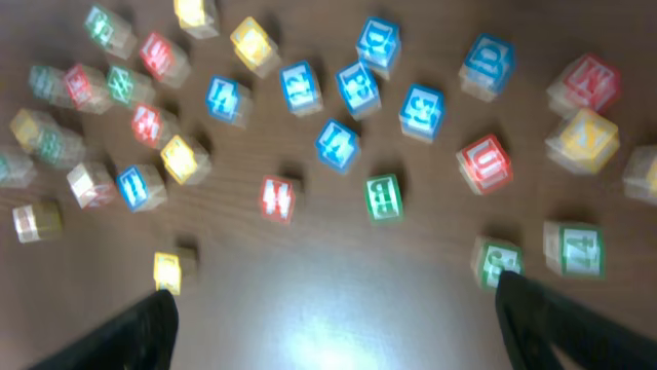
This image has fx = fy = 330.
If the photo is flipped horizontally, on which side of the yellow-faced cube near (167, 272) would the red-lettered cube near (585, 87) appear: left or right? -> Left.
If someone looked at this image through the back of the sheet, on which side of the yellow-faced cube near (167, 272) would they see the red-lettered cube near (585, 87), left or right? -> Left.
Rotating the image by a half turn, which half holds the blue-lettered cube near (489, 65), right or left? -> Left.
